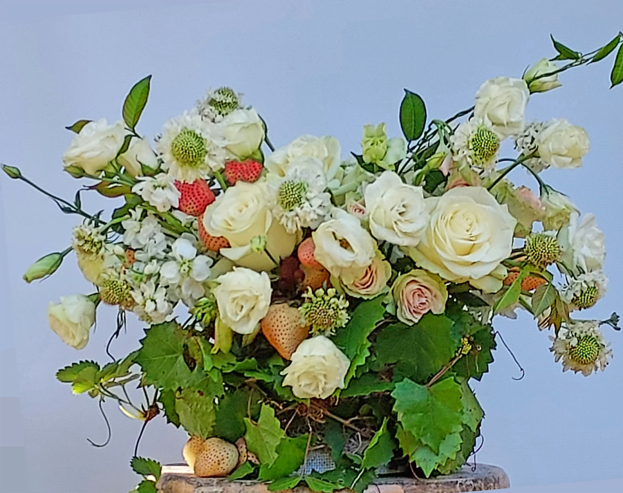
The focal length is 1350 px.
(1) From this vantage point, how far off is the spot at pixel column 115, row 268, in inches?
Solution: 41.8 inches
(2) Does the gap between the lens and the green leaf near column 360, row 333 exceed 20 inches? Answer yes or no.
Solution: yes
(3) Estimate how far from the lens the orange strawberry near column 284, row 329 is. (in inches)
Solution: 40.7 inches
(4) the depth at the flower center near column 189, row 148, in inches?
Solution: 40.8 inches
